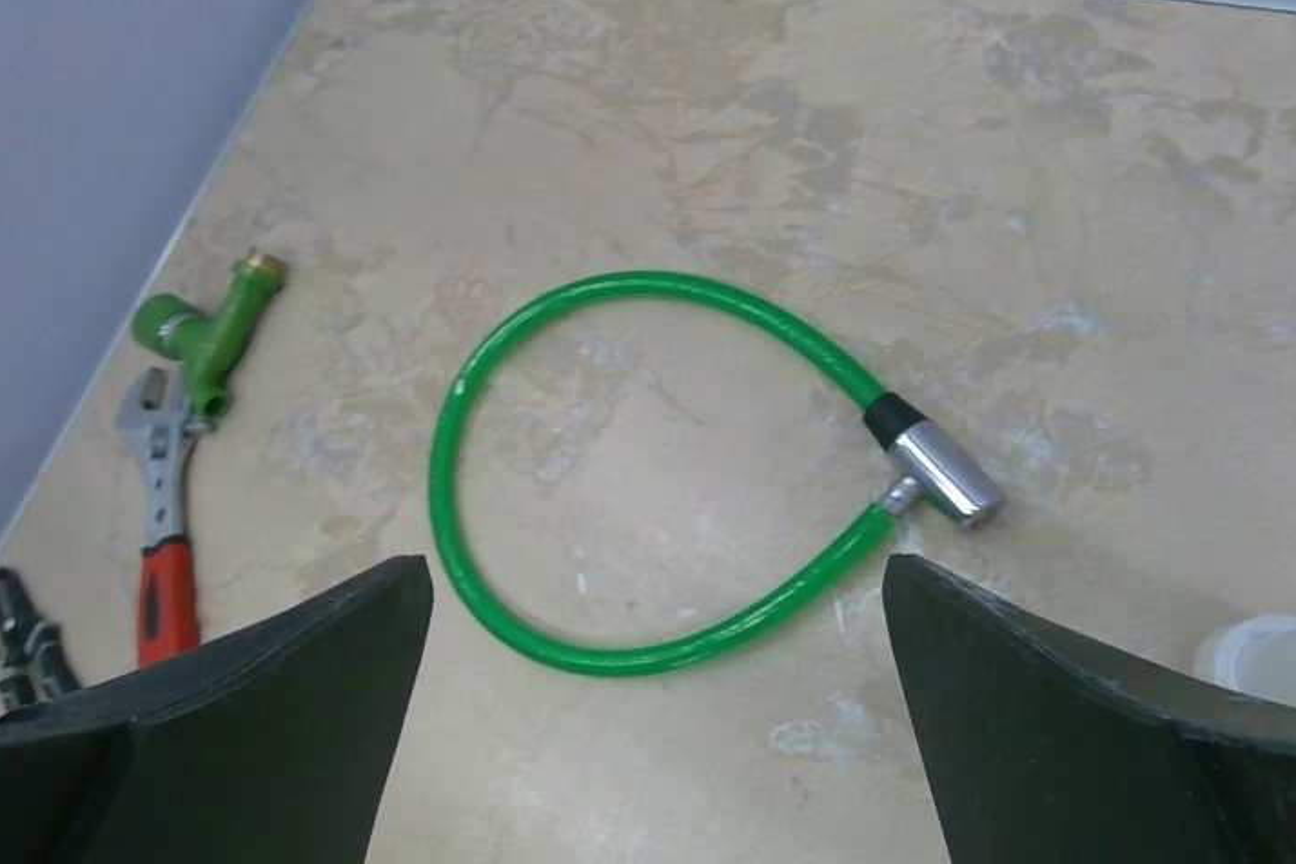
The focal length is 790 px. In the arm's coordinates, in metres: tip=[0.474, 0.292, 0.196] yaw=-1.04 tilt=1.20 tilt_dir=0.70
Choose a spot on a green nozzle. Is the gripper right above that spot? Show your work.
Green nozzle: at (196, 338)
Going straight down, the gripper lands at: (845, 653)
Gap right in the picture ≈ -0.367 m
Gap up in the picture ≈ 0.195 m
Picture right, in the arm's axes = (cos(yaw), sin(yaw)) = (cos(-1.04), sin(-1.04)) = (0.506, -0.862)
Picture up, in the arm's axes = (-sin(yaw), cos(yaw)) = (0.862, 0.506)
Move = gap right × picture right + gap up × picture up = -0.367 × (0.506, -0.862) + 0.195 × (0.862, 0.506) = (-0.018, 0.415) m
Target = tip + move = (0.474, 0.292) + (-0.018, 0.415) = (0.456, 0.707) m
Length of the move = √((-0.018)² + 0.415²) = 0.415 m
Lined up (within 0.02 m)? 0.415 ≥ 0.02, so no
